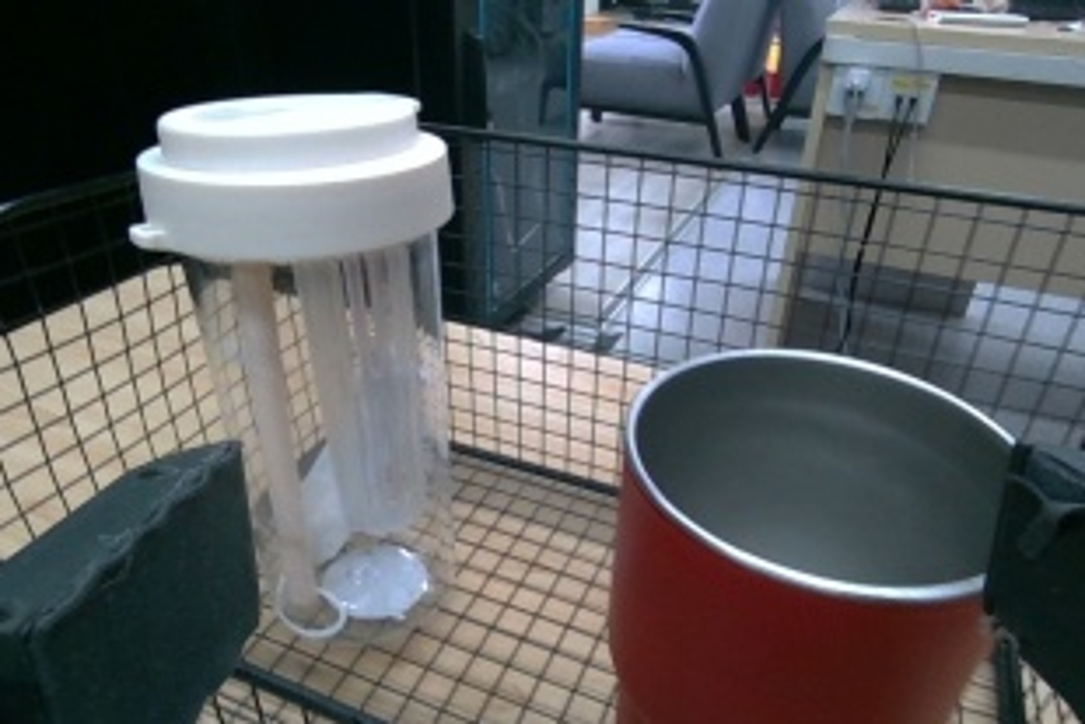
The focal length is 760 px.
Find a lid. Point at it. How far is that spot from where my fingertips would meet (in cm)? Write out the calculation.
Where the fingertips would meet: at (615, 463), depth ≈ 11.2 cm
Lid: at (285, 180), depth ≈ 18.5 cm
Forward = object depth - fingertip depth = 18.5 - 11.2 = 7.3 cm
Right of the fingertips ≈ -7.4 cm
Down from the fingertips ≈ -6.5 cm
Distance = sqrt(forward^2 + right^2 + down^2) = sqrt(7.3^2 + (-7.4)^2 + (-6.5)^2) = 12.3 cm
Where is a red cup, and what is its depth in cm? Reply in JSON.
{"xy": [817, 470], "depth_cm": 20.5}
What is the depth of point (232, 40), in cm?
127.0
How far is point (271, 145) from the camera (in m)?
0.186
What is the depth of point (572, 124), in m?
1.983
